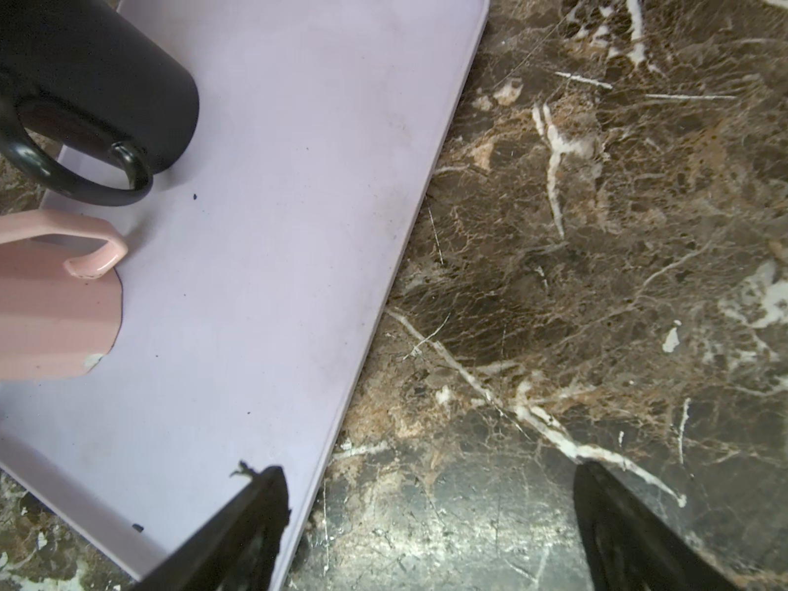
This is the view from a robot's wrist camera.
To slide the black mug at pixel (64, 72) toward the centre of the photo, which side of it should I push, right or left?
Left.
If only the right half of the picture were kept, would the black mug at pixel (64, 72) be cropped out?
Yes.
